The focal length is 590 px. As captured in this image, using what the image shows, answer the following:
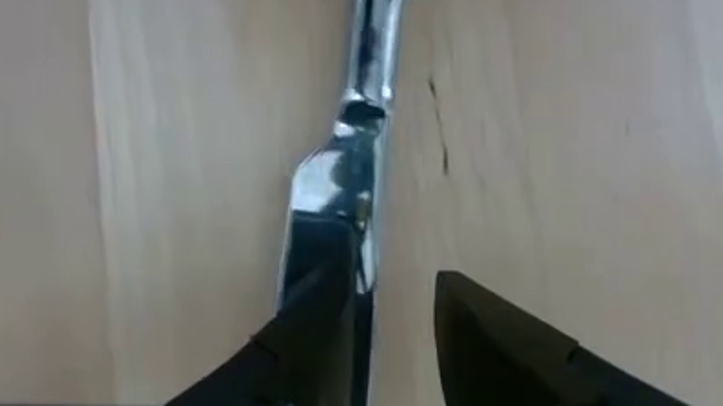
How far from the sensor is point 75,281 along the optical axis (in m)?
0.124

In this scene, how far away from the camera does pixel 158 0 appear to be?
0.439ft

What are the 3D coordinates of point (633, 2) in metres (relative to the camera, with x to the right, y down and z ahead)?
(0.069, -0.051, 0.152)

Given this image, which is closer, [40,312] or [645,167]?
[40,312]

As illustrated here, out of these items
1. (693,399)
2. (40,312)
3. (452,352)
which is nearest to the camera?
(452,352)

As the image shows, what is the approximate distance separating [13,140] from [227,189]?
0.162 feet

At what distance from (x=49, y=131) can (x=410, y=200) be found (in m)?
0.083

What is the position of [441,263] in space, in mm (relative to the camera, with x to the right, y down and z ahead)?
(18, 14, 138)

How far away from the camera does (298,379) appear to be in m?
0.064

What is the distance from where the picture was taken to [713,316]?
14.9 centimetres

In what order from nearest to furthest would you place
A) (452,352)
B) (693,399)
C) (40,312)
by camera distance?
(452,352) → (40,312) → (693,399)

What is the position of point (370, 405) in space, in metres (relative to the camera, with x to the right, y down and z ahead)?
(0.002, 0.044, 0.129)

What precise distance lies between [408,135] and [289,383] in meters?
0.084

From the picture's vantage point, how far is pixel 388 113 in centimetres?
13.4

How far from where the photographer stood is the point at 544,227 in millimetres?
144

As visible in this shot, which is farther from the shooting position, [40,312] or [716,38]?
[716,38]

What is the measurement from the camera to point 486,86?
0.474 ft

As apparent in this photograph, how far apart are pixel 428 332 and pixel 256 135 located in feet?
0.195

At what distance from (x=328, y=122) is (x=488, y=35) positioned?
4.6 centimetres

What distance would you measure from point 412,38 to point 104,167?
77mm

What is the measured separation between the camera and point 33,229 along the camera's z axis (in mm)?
124

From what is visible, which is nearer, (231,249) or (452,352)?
(452,352)

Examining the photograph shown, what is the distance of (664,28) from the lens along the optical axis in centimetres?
15.3
